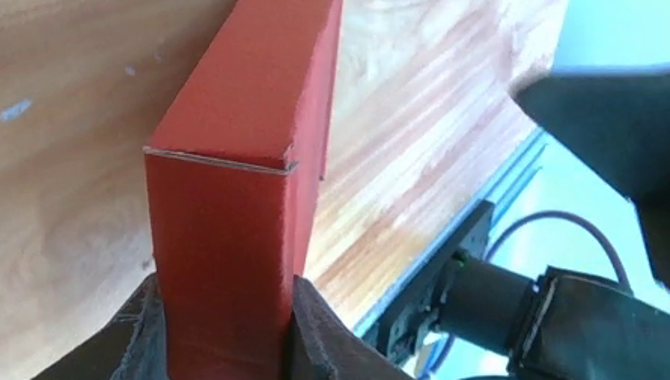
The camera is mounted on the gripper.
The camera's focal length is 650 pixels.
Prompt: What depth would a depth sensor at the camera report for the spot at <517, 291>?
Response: roughly 19.2 inches

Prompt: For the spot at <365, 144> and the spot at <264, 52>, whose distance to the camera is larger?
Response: the spot at <365, 144>

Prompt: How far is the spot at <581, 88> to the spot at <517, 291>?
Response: roughly 11.4 inches

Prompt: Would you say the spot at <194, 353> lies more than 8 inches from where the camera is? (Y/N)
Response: N

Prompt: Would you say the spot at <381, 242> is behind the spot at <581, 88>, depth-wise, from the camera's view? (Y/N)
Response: Y

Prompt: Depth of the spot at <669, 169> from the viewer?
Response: roughly 9.9 inches

